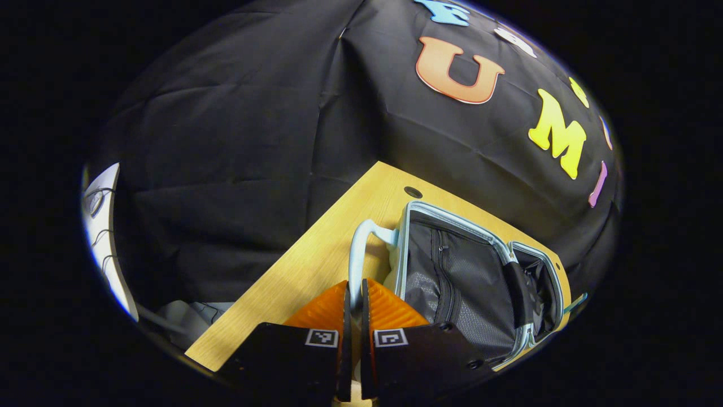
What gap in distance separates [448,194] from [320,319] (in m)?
0.542

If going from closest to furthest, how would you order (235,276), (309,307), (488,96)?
(309,307) → (488,96) → (235,276)

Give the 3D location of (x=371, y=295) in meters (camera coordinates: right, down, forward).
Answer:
(0.007, 0.069, 0.111)

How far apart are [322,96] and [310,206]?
0.439 metres

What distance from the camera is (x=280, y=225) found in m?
0.609

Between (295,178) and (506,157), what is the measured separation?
2.308 ft

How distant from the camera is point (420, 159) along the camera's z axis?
20.31 inches

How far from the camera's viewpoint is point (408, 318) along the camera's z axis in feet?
0.266

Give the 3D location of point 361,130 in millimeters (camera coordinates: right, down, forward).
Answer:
(1, -275, 519)

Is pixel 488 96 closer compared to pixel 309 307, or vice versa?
pixel 309 307

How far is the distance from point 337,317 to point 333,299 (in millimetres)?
21

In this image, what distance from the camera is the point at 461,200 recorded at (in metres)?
0.513

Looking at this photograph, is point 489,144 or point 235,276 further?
point 235,276

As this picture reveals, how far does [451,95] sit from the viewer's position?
38.2cm

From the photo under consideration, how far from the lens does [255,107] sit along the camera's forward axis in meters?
0.362

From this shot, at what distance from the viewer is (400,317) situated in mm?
83

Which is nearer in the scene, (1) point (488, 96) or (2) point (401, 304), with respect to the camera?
(2) point (401, 304)

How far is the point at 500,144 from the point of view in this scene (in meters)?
0.405

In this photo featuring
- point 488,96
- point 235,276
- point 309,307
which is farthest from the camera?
point 235,276

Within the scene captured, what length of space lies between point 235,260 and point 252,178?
0.336 metres

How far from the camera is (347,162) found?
1.920 ft

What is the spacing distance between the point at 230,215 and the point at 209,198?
0.100m

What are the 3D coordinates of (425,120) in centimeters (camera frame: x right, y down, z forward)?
(18.8, -28.8, 44.5)
